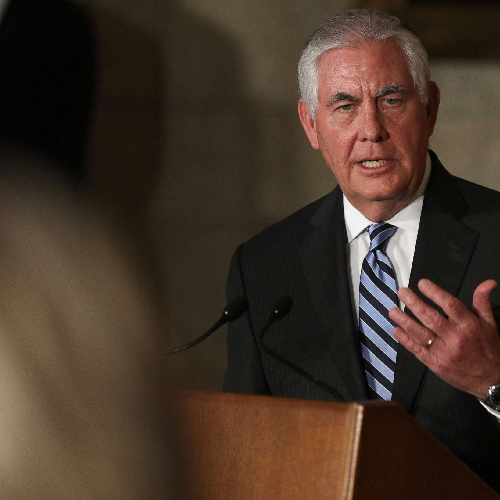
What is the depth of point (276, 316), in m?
10.252
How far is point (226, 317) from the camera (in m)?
10.262
